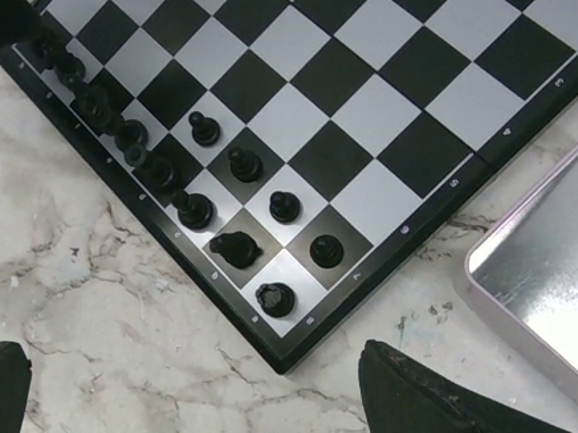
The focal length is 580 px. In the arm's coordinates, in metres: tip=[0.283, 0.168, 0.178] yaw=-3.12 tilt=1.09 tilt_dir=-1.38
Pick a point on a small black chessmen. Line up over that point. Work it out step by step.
Small black chessmen: at (233, 244)
Going straight down, the gripper lands at: (294, 370)
Gap right in the image ≈ -0.025 m
Gap up in the image ≈ 0.063 m
Image right, in the arm's axes = (cos(yaw), sin(yaw)) = (cos(-3.12), sin(-3.12)) = (-1.000, -0.022)
Image up, in the arm's axes = (-sin(yaw), cos(yaw)) = (0.022, -1.000)
Move = gap right × image right + gap up × image up = -0.025 × (-1.000, -0.022) + 0.063 × (0.022, -1.000) = (0.026, -0.062) m
Target = tip + move = (0.283, 0.168) + (0.026, -0.062) = (0.309, 0.106) m
Length of the move = √(0.026² + (-0.062)²) = 0.067 m
Already lined up (within 0.02 m)? 0.067 ≥ 0.02, so no
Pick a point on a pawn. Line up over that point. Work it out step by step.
Pawn: at (206, 127)
Going straight down, the gripper lands at: (294, 370)
Gap right in the image ≈ -0.038 m
Gap up in the image ≈ 0.127 m
Image right, in the arm's axes = (cos(yaw), sin(yaw)) = (cos(-3.12), sin(-3.12)) = (-1.000, -0.022)
Image up, in the arm's axes = (-sin(yaw), cos(yaw)) = (0.022, -1.000)
Move = gap right × image right + gap up × image up = -0.038 × (-1.000, -0.022) + 0.127 × (0.022, -1.000) = (0.041, -0.126) m
Target = tip + move = (0.283, 0.168) + (0.041, -0.126) = (0.324, 0.042) m
Length of the move = √(0.041² + (-0.126)²) = 0.133 m
Already lined up (within 0.02 m)? 0.133 ≥ 0.02, so no
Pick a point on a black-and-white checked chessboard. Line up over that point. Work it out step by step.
Black-and-white checked chessboard: at (385, 70)
Going straight down, the gripper lands at: (294, 370)
Gap right in the image ≈ 0.054 m
Gap up in the image ≈ 0.148 m
Image right, in the arm's axes = (cos(yaw), sin(yaw)) = (cos(-3.12), sin(-3.12)) = (-1.000, -0.022)
Image up, in the arm's axes = (-sin(yaw), cos(yaw)) = (0.022, -1.000)
Move = gap right × image right + gap up × image up = 0.054 × (-1.000, -0.022) + 0.148 × (0.022, -1.000) = (-0.051, -0.149) m
Target = tip + move = (0.283, 0.168) + (-0.051, -0.149) = (0.232, 0.019) m
Length of the move = √((-0.051)² + (-0.149)²) = 0.157 m
Already lined up (within 0.02 m)? 0.157 ≥ 0.02, so no
